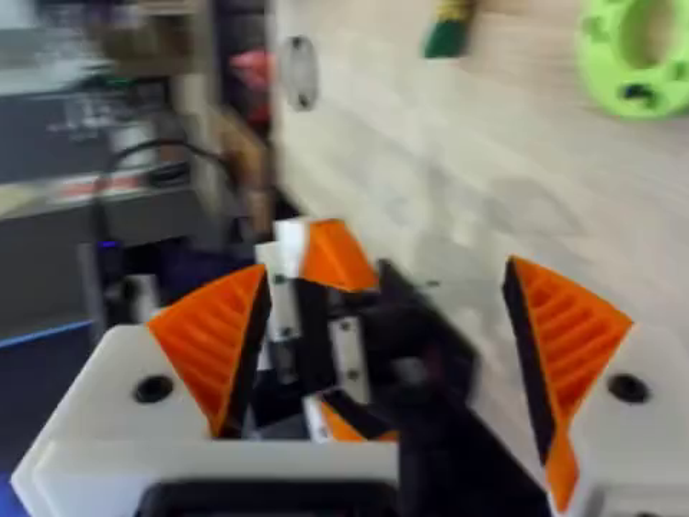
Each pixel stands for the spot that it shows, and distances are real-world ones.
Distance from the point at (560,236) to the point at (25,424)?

The distance separating the point at (25,424) and the point at (560,236) is roughly 3.627 m.

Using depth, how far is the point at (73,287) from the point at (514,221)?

The estimated distance from the point at (514,221) to the point at (73,287) is 3.920 m.

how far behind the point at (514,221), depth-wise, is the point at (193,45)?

The depth of the point at (193,45) minus the depth of the point at (514,221) comes out to 1.697 m.

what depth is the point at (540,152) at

Looking through the camera, the point at (540,152) is about 0.371 m away.

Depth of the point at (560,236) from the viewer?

The depth of the point at (560,236) is 0.369 m.

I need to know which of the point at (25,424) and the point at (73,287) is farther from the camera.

Out of the point at (25,424) and the point at (73,287), the one further from the camera is the point at (73,287).

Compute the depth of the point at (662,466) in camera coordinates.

The z-distance from the camera to the point at (662,466) is 0.091 m.

